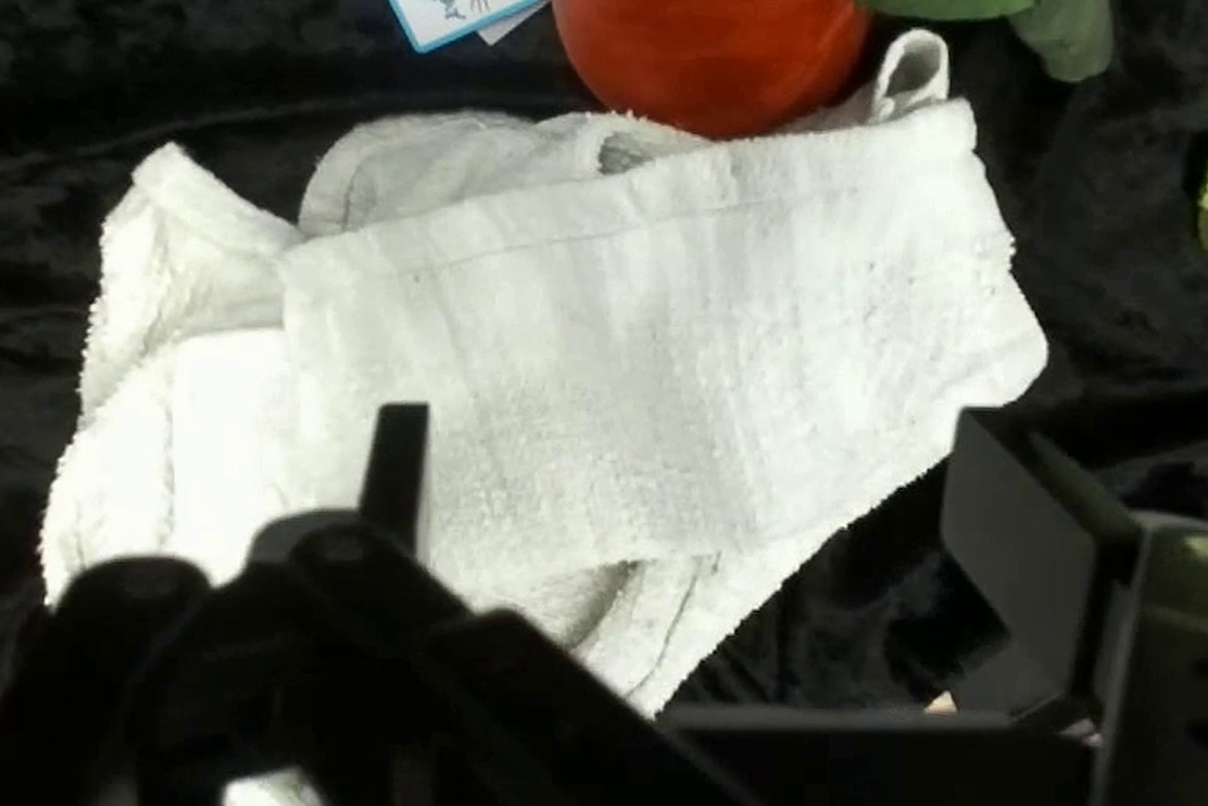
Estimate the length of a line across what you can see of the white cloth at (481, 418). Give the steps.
Actual size ≈ 24.7 cm
Endpoints: (53, 484), (1038, 333)
Size in pixels = √((1038 − 53)² + (484 − 333)²) = 997 px
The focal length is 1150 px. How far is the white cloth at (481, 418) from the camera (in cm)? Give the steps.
Depth = focal length × actual size ÷ size in pixels = 1150 × 24.7 ÷ 997 = 28.5 cm
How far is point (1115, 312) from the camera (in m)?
0.34
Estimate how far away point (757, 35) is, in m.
0.25
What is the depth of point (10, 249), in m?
0.33
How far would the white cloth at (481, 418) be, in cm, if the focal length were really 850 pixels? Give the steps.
Depth = focal length × actual size ÷ size in pixels = 850 × 24.7 ÷ 997 = 21.1 cm
